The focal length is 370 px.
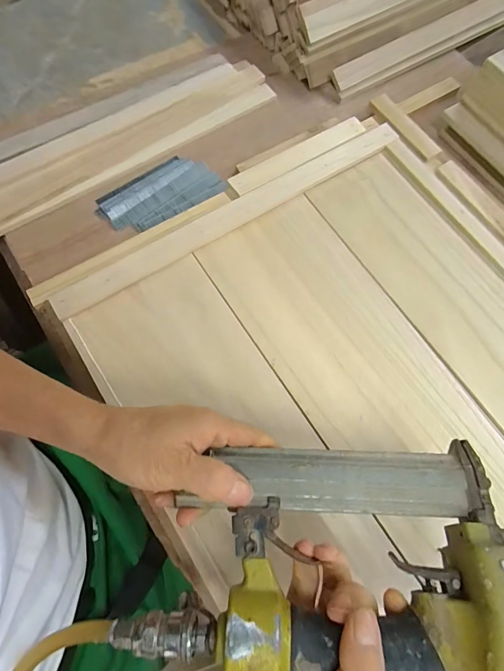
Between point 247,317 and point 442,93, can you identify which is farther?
point 442,93

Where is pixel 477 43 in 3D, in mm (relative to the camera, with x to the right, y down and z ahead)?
(339, -439, 558)

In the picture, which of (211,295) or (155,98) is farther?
(155,98)

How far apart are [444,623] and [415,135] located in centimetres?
49.2

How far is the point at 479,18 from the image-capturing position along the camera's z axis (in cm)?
54.6

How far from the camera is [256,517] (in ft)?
0.801

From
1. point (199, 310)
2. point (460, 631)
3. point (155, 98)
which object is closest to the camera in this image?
point (460, 631)

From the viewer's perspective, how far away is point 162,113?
46.2 cm

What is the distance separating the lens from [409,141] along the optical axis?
18.29 inches

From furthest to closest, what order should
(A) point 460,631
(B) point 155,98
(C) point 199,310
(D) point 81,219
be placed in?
(B) point 155,98, (D) point 81,219, (C) point 199,310, (A) point 460,631

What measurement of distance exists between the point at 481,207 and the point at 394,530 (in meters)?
0.382

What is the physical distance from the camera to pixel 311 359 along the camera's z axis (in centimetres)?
38.1

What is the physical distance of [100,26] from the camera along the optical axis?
52.7cm

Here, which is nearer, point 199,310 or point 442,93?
point 199,310

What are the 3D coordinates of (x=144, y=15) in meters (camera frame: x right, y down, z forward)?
(-0.153, -0.459, 0.533)

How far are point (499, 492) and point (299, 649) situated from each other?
0.253 metres

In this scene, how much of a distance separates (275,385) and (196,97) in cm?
38.1

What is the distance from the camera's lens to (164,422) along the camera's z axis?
0.251 m

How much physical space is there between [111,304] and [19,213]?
153mm

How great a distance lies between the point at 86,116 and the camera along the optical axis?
46.1cm

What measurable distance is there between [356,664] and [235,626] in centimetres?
6.4

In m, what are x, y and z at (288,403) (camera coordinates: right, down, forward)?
(0.035, 0.066, 0.359)

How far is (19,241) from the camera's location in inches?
16.14
